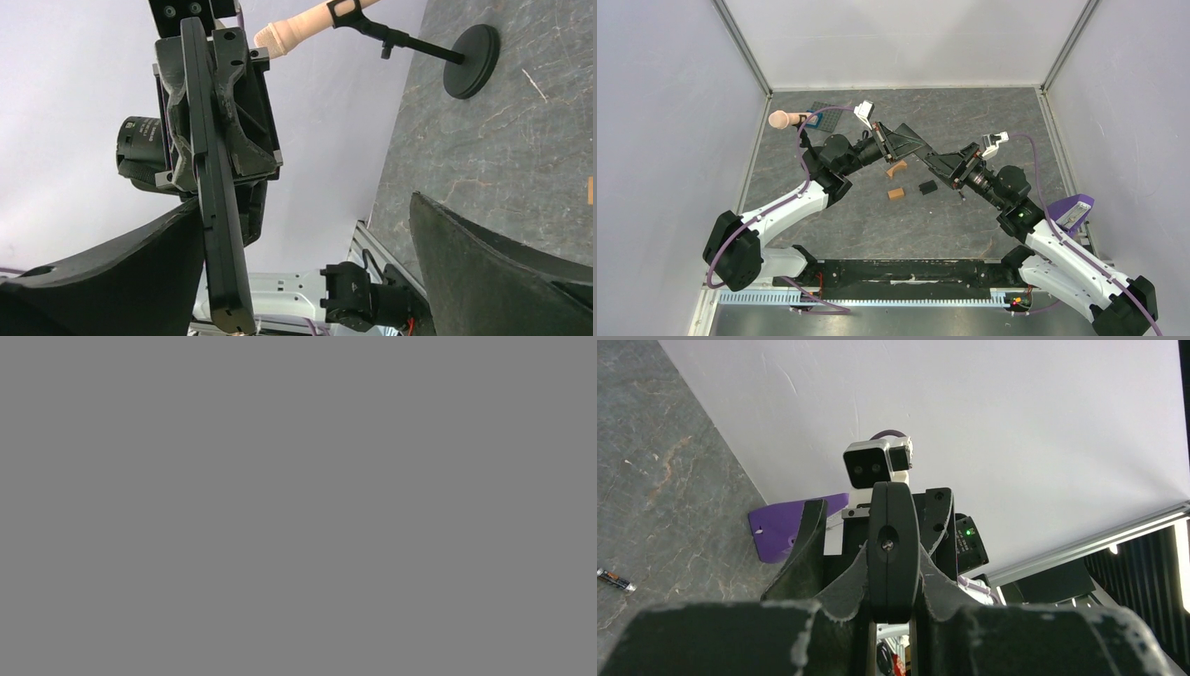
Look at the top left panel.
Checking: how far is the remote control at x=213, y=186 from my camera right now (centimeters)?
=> 12.2
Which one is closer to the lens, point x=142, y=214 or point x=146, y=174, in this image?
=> point x=146, y=174
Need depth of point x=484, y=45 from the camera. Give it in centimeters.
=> 49.4
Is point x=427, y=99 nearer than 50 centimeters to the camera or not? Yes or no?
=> no
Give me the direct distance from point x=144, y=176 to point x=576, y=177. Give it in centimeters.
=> 40.4
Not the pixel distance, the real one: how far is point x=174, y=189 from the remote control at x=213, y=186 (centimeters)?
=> 10.9
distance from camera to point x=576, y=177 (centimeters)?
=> 33.5
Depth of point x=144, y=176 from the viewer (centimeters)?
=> 31.1
